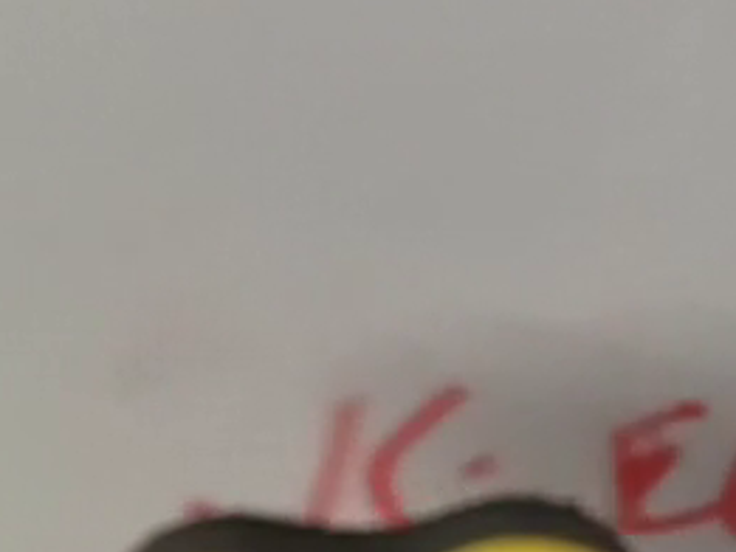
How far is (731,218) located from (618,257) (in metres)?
0.012

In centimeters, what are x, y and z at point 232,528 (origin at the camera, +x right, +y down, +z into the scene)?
(-0.9, 1.6, 9.2)

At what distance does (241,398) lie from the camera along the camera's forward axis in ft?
0.504

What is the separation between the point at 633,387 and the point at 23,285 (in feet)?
0.213

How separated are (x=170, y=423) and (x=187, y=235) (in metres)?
0.023

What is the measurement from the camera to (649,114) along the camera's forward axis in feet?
0.461

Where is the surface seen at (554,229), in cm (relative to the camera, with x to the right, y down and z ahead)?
(1.9, -0.5, 14.6)

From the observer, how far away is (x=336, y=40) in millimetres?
137

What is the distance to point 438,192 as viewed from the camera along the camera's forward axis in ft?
0.472

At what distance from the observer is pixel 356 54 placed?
13.7 centimetres

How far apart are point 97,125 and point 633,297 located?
0.189ft

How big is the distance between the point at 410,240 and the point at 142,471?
40 millimetres

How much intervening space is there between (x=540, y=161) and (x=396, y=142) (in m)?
0.015

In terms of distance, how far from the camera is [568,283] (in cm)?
14.8

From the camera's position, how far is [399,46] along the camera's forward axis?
0.137 m

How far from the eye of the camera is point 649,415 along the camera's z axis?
0.153m

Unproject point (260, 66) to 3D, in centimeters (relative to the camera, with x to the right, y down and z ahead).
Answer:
(-1.0, -2.0, 13.8)

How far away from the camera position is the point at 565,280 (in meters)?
0.148
